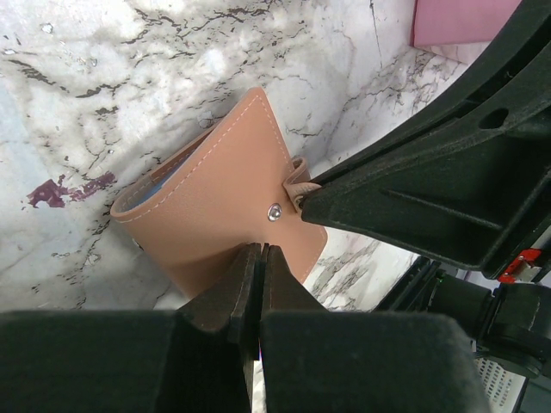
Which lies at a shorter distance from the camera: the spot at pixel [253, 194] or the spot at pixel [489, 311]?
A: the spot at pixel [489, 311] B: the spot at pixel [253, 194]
B
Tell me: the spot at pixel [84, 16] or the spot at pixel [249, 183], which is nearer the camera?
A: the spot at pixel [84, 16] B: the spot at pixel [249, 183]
A
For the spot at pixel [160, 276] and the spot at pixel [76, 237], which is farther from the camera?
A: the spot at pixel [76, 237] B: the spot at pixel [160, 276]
B
